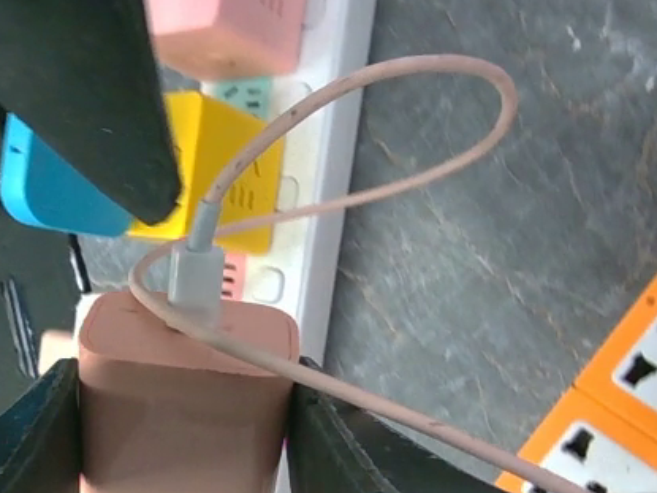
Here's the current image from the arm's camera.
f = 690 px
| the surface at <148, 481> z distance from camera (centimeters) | 13.0 |
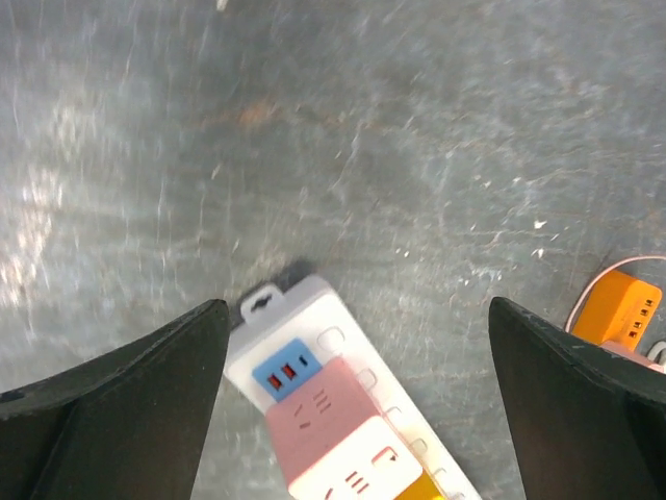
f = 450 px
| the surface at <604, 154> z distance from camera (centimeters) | 34.5 |
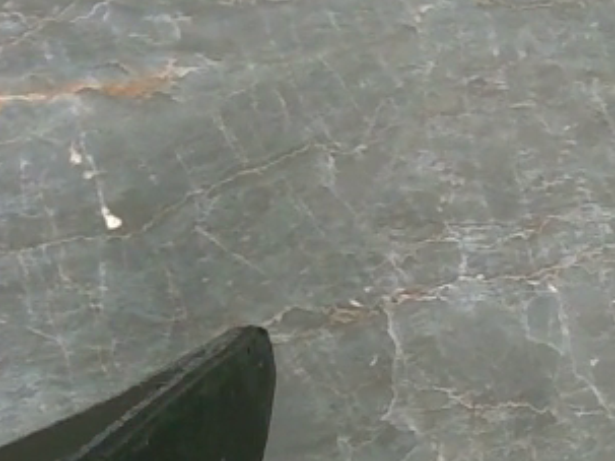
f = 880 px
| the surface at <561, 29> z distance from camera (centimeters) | 37.9 |
